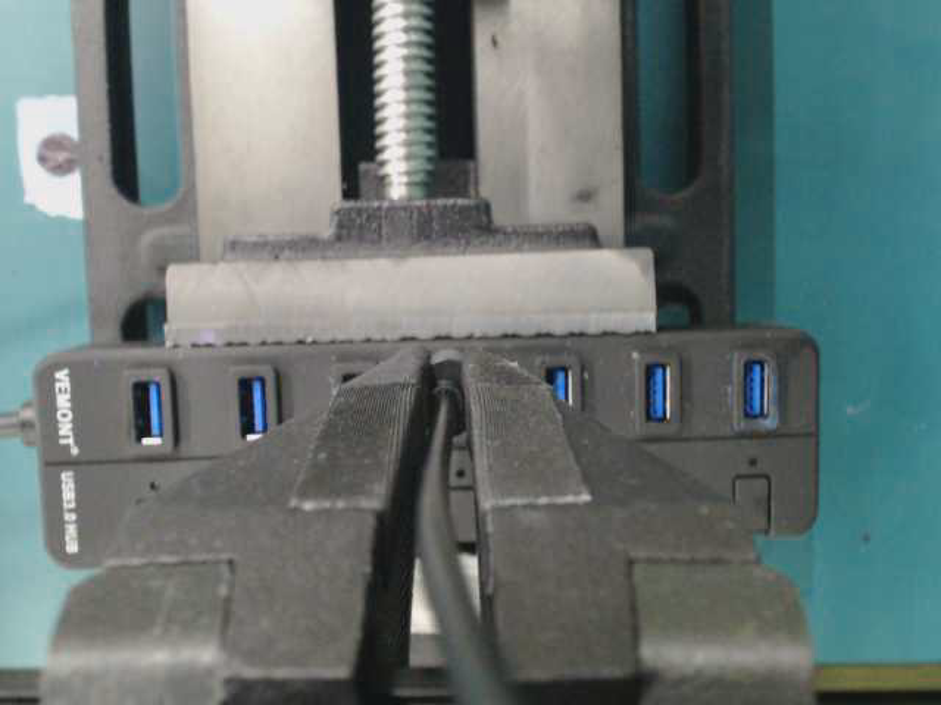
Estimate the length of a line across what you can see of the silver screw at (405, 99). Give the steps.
Physical size: about 1.2 cm
Opposite edges: (373, 100), (432, 99)
Apparent size = sqrt((432 - 373)^2 + (100 - 99)^2) = 59 px
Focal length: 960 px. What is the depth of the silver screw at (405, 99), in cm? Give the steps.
Depth = focal length * physical size / apparent size = 960 * 1.2 / 59 = 19.5 cm
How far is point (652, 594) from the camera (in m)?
0.097
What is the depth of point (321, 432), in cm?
13.1
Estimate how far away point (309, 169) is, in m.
0.198
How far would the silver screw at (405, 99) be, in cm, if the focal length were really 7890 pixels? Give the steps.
Depth = focal length * physical size / apparent size = 7890 * 1.2 / 59 = 160.5 cm
